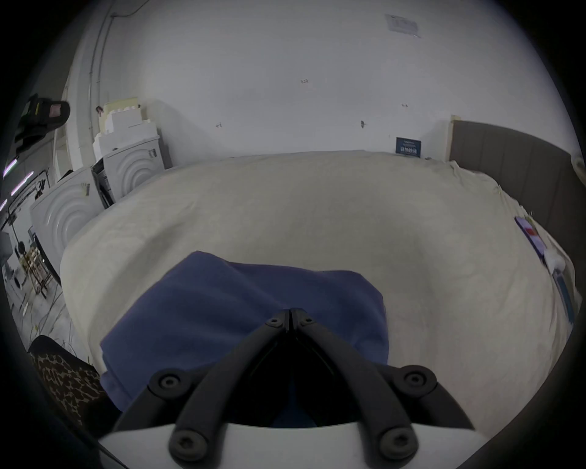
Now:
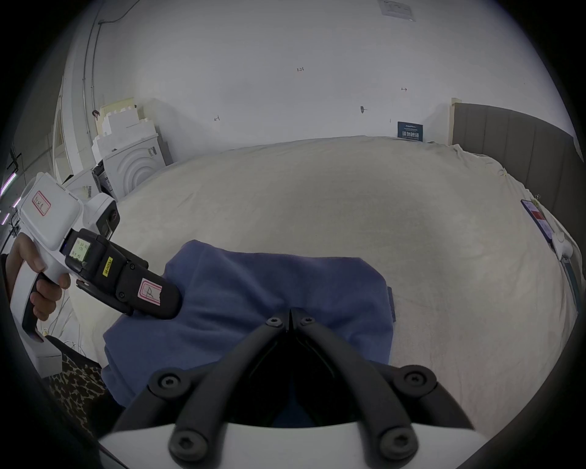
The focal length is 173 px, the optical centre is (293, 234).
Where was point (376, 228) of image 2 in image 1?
[372, 247]
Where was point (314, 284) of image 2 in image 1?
[314, 301]
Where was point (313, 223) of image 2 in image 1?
[313, 239]
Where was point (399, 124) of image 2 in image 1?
[398, 139]
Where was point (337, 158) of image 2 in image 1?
[336, 173]
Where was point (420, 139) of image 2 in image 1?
[418, 155]
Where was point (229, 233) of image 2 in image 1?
[230, 245]
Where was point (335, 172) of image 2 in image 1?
[334, 189]
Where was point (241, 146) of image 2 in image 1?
[241, 154]
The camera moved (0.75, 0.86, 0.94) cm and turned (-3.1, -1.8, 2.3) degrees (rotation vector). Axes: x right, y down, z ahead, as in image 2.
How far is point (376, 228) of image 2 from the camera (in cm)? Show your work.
Same point in image 1: (372, 247)
Lens distortion: too large to triangulate
Depth by eye ~ 20.4 cm
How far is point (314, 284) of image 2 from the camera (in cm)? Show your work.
Same point in image 1: (314, 301)
Lens distortion: small
Without the rotation = (314, 301) rotated by (3.1, 1.8, -2.3) degrees = (322, 290)
Parallax in x = 322 - 314 = 8 px, too small to triangulate
Depth by eye ~ 13.3 cm
